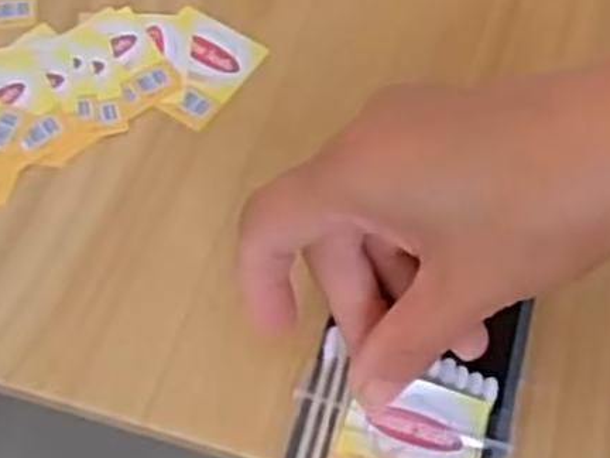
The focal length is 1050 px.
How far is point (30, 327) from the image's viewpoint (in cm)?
33.9

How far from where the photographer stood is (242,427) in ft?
1.05

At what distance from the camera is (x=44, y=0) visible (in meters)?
0.40

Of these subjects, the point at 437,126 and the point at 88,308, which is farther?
the point at 88,308

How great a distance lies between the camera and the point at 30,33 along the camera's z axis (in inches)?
15.49

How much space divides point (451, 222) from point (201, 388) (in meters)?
0.11

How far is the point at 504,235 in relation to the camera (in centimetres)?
25.7

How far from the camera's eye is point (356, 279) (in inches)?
12.23

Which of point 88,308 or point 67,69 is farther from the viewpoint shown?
point 67,69

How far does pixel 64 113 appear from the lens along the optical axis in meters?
0.37

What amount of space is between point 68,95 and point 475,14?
0.498ft

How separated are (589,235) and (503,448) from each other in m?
0.08

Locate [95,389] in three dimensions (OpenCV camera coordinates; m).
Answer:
(-0.064, 0.048, 0.327)

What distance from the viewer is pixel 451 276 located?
269 mm

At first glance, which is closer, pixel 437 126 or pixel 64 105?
pixel 437 126

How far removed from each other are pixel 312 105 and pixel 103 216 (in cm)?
8.3

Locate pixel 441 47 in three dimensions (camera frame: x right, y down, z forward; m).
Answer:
(0.050, -0.067, 0.381)

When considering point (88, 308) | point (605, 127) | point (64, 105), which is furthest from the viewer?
point (64, 105)

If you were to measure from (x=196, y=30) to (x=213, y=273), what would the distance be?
10.1 cm

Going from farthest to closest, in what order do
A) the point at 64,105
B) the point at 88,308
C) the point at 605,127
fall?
the point at 64,105 → the point at 88,308 → the point at 605,127

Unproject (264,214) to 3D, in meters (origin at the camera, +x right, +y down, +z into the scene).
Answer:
(-0.011, -0.004, 0.292)

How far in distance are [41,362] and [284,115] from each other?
118 millimetres

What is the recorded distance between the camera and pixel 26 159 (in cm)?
36.6
